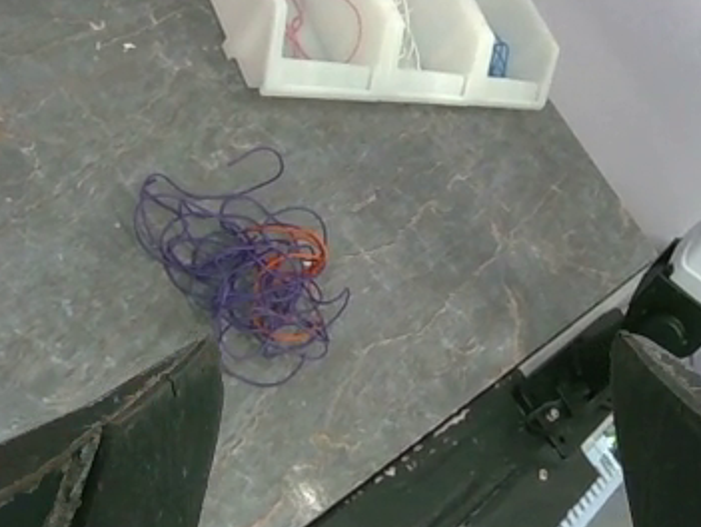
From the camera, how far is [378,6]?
2.127ft

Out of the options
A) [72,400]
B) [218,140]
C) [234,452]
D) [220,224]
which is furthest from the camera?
[218,140]

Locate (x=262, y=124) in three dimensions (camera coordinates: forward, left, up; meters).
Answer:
(0.617, 0.067, 0.108)

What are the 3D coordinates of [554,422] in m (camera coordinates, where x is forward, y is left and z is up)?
(0.617, -0.164, -0.127)

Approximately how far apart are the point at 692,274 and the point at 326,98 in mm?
332

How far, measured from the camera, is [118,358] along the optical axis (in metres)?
0.460

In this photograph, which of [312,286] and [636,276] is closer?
[312,286]

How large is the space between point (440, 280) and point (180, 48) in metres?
0.272

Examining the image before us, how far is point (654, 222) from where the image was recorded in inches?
35.68

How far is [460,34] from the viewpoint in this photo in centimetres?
73.8

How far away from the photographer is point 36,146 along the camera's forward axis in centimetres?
49.9

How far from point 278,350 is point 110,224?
132mm

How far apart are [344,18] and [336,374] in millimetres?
318

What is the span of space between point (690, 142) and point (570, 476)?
0.445 m

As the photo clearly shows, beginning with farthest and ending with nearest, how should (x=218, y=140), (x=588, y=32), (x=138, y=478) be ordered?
(x=588, y=32)
(x=218, y=140)
(x=138, y=478)

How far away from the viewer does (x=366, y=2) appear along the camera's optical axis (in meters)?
0.657

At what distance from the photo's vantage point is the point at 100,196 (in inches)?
19.94

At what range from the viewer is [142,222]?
1.686 ft

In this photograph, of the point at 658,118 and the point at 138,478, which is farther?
the point at 658,118

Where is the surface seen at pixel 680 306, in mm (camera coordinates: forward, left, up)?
(572, -249, -33)

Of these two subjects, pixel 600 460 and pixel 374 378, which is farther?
pixel 600 460

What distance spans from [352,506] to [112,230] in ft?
0.745

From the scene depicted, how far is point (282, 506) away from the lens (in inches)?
18.50
